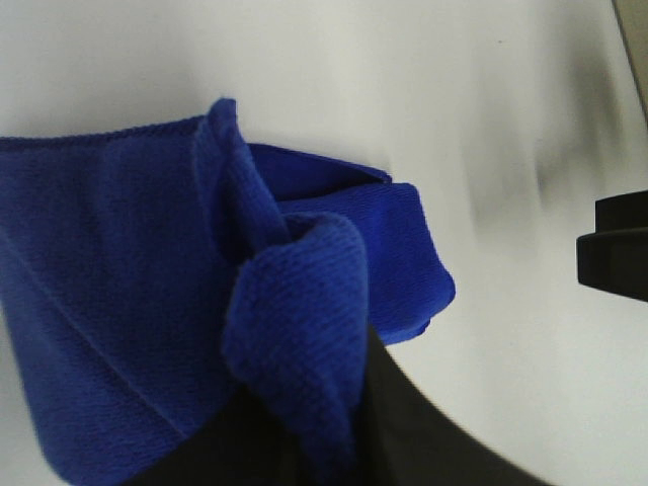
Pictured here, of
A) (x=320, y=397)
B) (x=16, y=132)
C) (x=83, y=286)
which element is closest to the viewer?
(x=320, y=397)

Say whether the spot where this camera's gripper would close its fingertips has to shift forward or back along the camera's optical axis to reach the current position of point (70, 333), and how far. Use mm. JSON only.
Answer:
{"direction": "forward", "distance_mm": 30}

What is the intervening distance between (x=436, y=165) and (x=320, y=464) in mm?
234

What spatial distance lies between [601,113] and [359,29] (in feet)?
0.663

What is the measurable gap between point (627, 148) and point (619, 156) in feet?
0.039

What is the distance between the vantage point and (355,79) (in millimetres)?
268

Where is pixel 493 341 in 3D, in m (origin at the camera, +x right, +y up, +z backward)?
(0.104, -0.073, -0.305)

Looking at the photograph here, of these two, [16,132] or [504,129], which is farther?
[504,129]

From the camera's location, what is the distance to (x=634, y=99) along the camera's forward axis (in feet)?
1.239

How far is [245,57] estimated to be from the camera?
0.240m

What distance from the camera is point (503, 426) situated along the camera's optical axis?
1.006 feet

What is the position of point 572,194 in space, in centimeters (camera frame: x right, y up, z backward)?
(17.0, 1.8, -34.3)

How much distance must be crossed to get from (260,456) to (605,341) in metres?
0.359

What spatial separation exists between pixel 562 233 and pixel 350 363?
297mm

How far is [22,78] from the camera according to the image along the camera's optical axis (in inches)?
7.82

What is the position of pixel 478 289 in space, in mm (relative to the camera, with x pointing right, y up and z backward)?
(94, -41, -301)

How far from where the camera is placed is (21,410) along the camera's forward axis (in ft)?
0.634

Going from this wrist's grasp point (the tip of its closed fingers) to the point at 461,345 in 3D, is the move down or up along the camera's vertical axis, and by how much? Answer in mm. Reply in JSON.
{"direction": "down", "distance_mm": 41}

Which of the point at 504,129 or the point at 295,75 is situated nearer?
the point at 295,75

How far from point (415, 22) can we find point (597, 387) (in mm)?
273

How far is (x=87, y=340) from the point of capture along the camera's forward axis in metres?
0.149

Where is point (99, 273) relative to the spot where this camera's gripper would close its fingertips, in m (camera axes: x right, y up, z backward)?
(-0.067, 0.016, -0.032)

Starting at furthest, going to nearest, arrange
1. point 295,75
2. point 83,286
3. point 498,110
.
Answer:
point 498,110, point 295,75, point 83,286

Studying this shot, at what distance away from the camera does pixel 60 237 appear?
0.518 feet

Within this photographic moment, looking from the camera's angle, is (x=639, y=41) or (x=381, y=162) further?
(x=639, y=41)

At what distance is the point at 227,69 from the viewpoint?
0.236m

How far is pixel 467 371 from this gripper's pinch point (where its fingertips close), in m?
0.202
